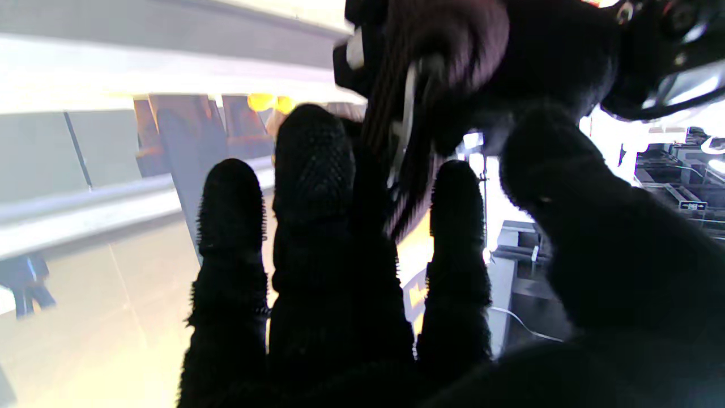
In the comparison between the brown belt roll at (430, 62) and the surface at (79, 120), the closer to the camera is the brown belt roll at (430, 62).
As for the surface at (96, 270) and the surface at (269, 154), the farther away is the surface at (269, 154).
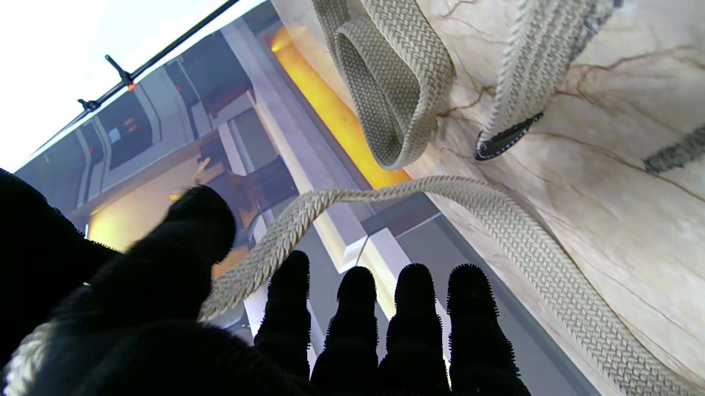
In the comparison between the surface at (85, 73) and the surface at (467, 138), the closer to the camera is the surface at (467, 138).
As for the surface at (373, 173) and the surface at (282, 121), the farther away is the surface at (282, 121).
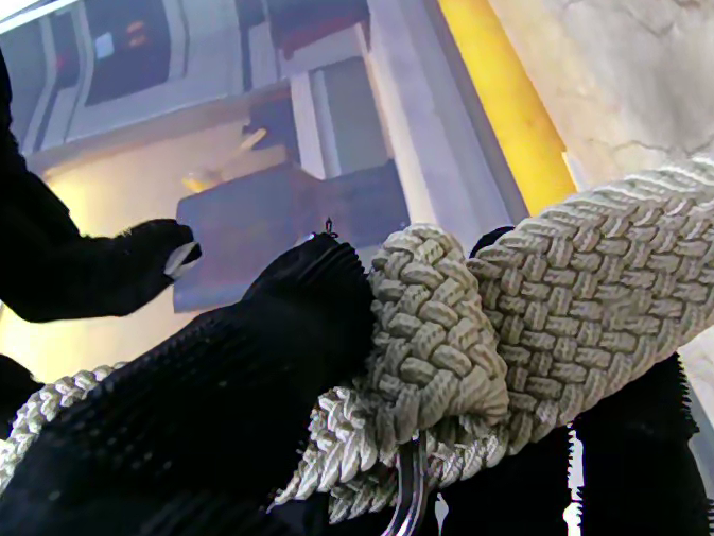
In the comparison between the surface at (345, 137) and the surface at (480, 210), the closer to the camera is the surface at (480, 210).
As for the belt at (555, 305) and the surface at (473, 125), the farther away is the surface at (473, 125).
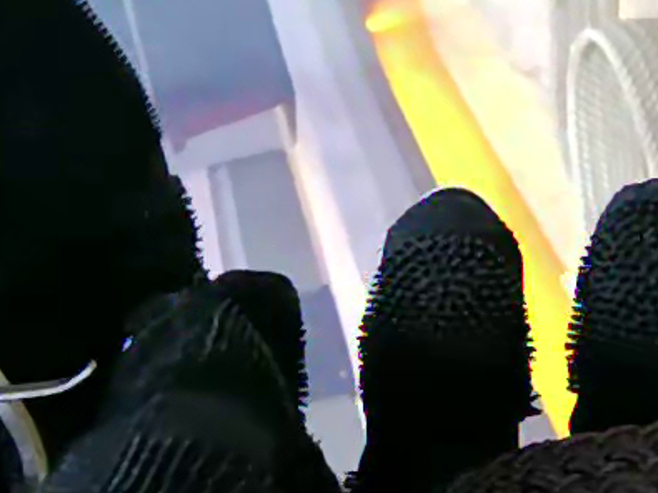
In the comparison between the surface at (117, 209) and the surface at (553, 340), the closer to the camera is the surface at (117, 209).
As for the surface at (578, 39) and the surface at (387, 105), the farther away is the surface at (387, 105).
